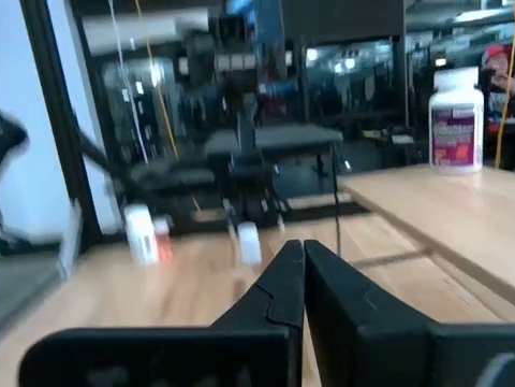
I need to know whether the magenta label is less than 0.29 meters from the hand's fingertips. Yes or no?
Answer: no
